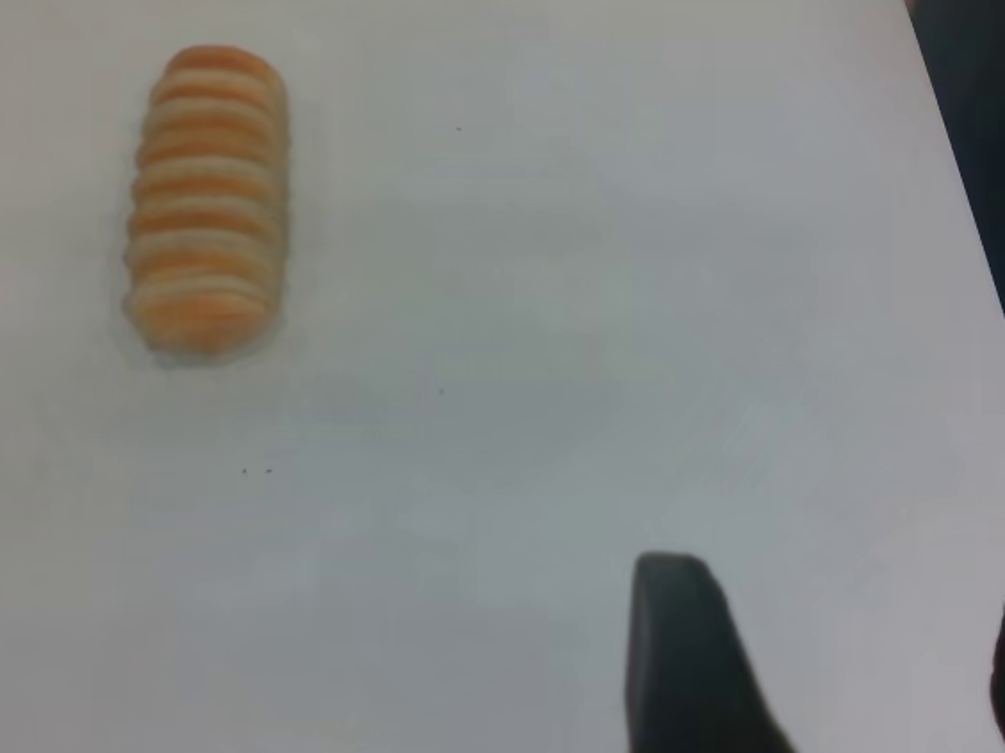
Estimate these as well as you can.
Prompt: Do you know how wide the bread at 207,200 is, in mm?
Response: I'd say 64 mm.

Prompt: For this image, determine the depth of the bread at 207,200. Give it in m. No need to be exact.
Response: About 0.44 m from the camera.

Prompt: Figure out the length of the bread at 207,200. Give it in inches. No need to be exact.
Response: 5 in end to end.

